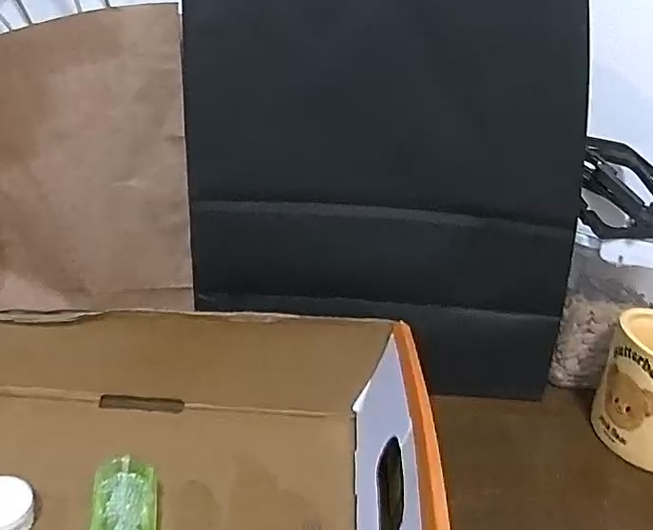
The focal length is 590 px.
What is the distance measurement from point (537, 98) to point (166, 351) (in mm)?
282

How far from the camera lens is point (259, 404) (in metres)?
0.359

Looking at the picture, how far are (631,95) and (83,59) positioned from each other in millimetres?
434

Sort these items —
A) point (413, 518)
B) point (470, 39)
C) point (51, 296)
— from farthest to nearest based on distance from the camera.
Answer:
point (51, 296) → point (470, 39) → point (413, 518)

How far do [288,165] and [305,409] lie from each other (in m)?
0.153

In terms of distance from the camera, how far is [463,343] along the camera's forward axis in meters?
0.390

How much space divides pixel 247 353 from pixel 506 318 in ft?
0.576

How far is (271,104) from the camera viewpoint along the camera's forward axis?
0.348 m

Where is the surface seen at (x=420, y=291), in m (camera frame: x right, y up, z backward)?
(0.062, -0.015, -0.381)

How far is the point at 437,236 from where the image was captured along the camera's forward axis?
370 mm

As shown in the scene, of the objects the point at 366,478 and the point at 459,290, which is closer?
the point at 366,478

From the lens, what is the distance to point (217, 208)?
36.7 centimetres

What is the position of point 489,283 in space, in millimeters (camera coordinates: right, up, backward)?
(108, -8, -377)

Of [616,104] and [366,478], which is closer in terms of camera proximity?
[366,478]

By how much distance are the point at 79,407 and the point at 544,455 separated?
12.03 inches

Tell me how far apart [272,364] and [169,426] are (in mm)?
75

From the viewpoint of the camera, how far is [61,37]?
38.0 centimetres

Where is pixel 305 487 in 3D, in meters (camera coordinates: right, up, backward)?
(-0.009, -0.119, -0.298)

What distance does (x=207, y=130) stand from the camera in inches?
13.87

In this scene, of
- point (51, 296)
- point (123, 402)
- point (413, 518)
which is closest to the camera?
point (413, 518)

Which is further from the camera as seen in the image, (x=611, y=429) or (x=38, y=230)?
(x=38, y=230)

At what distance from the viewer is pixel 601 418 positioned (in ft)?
1.181

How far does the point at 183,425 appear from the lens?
0.342 metres
